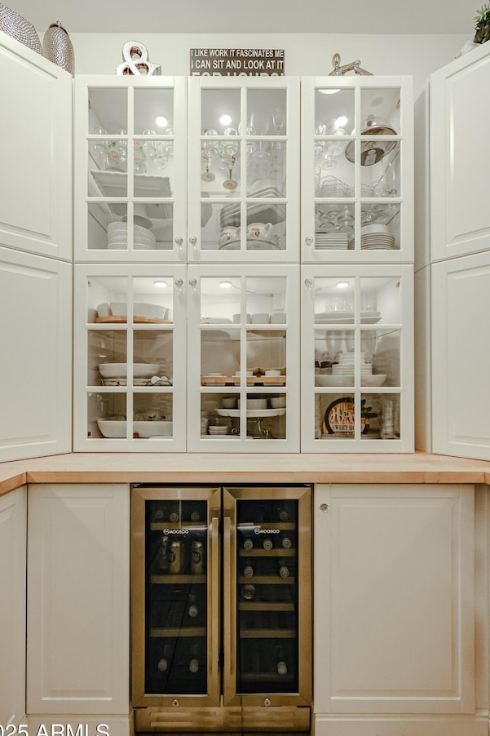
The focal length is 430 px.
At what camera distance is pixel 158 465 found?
1.49m

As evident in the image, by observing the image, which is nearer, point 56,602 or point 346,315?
point 56,602

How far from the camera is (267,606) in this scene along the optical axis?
57.1 inches

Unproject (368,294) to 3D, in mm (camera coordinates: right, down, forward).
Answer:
(522, -306, 1829)

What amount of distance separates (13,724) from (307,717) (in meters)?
0.95

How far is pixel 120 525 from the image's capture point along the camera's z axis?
4.60ft

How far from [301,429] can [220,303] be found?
2.05 feet

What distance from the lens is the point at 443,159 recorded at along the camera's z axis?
1740 millimetres

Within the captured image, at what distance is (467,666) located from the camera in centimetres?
141

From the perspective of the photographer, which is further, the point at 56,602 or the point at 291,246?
the point at 291,246

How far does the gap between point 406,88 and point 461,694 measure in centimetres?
226

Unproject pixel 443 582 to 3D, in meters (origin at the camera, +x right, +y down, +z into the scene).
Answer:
(0.66, 0.71, 1.41)

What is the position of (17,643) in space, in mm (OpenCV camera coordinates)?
(-722, 873, 1338)

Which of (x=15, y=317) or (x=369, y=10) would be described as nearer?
(x=15, y=317)

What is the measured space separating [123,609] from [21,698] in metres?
0.42

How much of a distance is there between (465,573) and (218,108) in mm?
1988

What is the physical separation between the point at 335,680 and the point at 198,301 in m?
1.45

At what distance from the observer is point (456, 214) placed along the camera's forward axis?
1699mm

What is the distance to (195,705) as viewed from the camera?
4.67 ft

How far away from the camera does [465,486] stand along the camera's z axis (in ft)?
4.72

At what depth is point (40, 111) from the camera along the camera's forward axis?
5.49 feet
